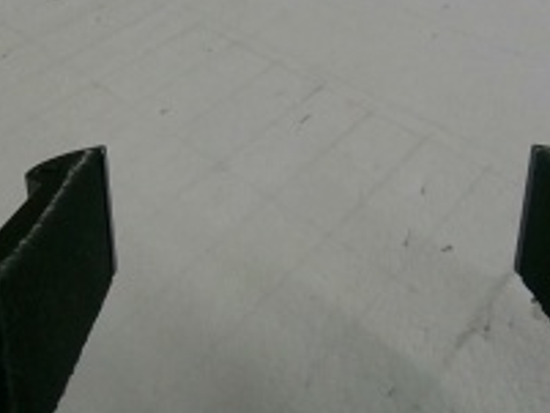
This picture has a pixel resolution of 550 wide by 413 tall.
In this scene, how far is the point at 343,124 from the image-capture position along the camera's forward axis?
179 mm

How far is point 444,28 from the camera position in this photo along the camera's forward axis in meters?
0.214

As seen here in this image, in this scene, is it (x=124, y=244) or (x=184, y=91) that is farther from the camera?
(x=184, y=91)

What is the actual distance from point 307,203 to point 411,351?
0.047 m

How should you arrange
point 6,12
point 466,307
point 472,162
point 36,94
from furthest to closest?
point 6,12
point 36,94
point 472,162
point 466,307

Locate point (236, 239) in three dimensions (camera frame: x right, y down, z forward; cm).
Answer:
(-1.0, 0.8, 15.0)

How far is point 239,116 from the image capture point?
0.597ft

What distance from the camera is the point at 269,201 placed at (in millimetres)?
159

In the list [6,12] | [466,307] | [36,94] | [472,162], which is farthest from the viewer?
[6,12]

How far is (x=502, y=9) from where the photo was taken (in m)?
0.222

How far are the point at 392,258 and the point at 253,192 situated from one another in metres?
0.041

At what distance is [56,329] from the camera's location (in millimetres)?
77

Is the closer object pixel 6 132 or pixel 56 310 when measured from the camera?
pixel 56 310

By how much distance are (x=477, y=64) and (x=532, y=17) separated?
0.040m

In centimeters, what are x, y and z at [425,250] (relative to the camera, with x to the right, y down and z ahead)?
(3.6, 1.0, 14.8)

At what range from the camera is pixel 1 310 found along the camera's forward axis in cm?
6.5

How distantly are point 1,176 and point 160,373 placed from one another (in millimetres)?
79

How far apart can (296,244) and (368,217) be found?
0.020m

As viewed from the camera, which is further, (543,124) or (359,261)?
(543,124)

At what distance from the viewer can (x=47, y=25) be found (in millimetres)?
217

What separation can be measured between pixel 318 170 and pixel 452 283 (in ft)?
0.155

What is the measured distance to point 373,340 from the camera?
0.432 feet

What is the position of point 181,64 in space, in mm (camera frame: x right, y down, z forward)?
(-32, -49, 201)
